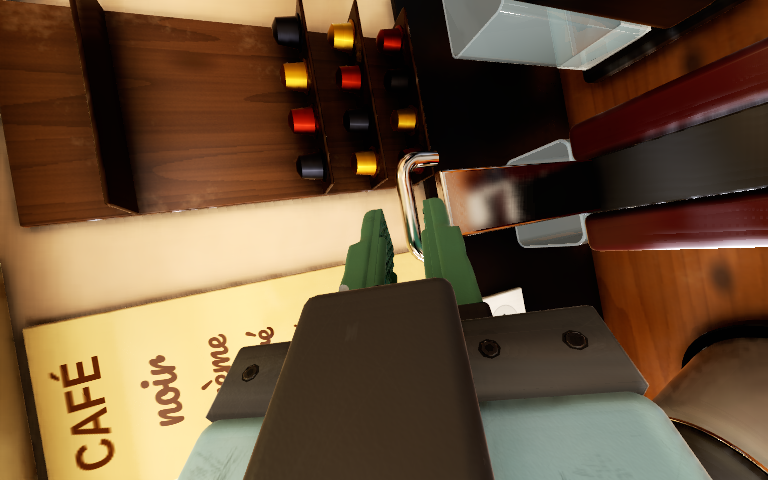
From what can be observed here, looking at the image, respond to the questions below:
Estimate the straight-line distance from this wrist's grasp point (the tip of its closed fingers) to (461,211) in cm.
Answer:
4.4

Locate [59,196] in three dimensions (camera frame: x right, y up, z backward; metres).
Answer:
(-0.288, 0.039, -0.251)

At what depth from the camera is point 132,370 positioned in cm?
26.1

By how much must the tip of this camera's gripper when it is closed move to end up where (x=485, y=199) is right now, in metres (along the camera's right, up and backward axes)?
(0.055, 0.019, -0.031)

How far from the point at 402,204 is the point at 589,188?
177 millimetres

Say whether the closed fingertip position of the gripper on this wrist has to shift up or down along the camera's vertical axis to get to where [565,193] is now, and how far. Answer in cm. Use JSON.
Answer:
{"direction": "up", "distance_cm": 2.8}

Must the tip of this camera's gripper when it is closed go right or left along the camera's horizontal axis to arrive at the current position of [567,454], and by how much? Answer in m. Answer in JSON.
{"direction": "right", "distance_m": 0.017}

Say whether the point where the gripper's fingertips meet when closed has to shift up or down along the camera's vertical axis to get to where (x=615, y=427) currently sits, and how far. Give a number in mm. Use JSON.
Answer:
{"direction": "down", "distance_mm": 39}

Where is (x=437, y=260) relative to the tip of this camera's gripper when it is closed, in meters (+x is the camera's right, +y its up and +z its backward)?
(0.007, -0.016, 0.051)

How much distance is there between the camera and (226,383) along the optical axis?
74 mm

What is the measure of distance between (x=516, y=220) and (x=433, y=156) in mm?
78

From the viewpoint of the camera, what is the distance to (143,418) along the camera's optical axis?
262mm

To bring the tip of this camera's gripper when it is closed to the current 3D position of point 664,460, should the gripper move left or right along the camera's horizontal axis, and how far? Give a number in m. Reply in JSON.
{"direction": "right", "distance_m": 0.029}

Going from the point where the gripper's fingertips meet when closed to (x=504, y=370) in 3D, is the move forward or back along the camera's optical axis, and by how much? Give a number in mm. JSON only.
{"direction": "back", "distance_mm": 98}

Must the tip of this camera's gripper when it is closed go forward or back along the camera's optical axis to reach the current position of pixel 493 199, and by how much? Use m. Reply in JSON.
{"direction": "forward", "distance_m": 0.034}

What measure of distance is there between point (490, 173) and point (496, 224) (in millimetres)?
35

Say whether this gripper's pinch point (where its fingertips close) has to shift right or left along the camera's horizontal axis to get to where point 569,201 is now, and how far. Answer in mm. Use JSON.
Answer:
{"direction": "right", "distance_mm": 134}

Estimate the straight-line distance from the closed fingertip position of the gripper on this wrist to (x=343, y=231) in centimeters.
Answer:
20.0

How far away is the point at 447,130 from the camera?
39.8 cm

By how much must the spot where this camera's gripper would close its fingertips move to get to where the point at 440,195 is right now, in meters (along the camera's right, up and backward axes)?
(0.023, 0.020, -0.022)
